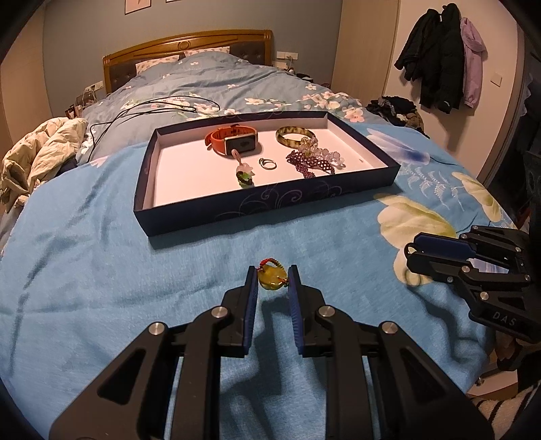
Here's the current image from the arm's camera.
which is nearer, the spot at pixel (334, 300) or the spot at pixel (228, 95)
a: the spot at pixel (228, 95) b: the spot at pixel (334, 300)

b

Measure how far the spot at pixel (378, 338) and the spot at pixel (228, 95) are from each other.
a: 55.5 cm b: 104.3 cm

b

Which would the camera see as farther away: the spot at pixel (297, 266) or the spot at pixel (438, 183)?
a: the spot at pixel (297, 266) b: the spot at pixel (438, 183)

b

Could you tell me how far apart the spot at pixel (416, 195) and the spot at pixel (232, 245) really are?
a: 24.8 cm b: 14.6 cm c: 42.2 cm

a

